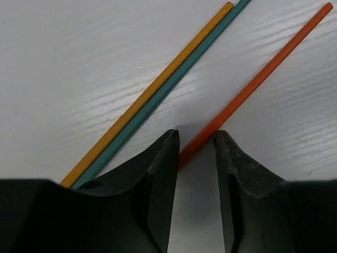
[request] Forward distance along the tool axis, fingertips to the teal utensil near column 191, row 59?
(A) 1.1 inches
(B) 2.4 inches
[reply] A
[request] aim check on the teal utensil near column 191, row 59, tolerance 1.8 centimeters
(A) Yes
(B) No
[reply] B
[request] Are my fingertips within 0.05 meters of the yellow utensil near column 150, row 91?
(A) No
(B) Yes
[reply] B
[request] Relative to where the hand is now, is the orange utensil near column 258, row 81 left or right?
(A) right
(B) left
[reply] A
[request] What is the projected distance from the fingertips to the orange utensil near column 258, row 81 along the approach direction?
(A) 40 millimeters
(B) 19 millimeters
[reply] B
